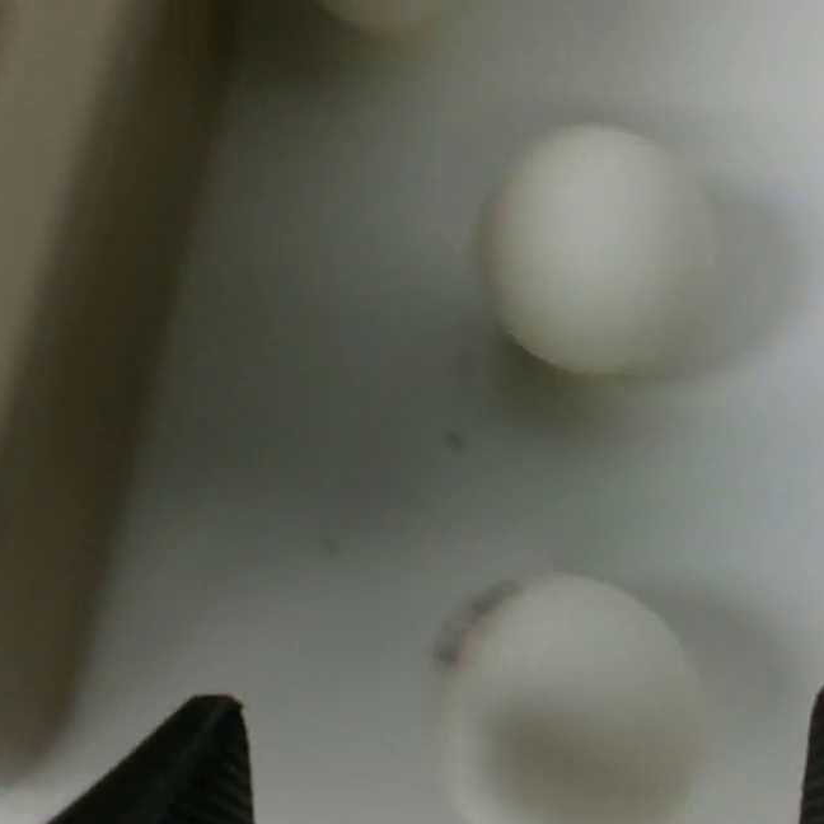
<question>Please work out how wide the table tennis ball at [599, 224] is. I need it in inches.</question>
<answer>About 1.5 inches</answer>
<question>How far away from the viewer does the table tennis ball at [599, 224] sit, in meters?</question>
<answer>About 0.186 meters</answer>
